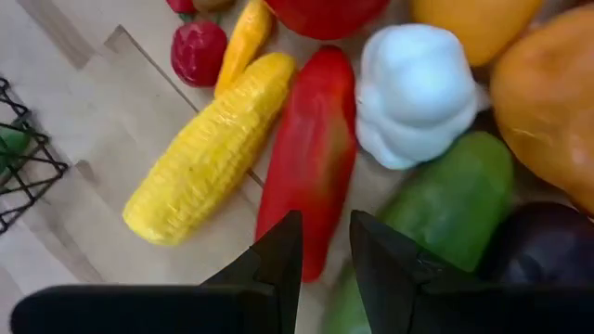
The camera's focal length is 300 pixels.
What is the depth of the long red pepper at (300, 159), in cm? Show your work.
Actual size ≈ 4.0 cm
Endpoints: (272, 152), (351, 172)
Apparent size = √((351 - 272)² + (172 - 152)²) = 81 px
Depth = focal length · actual size / apparent size = 300 · 4.0 / 81 = 14.8 cm
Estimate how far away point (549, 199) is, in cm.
14.2
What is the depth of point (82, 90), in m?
0.20
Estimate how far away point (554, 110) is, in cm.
10.9
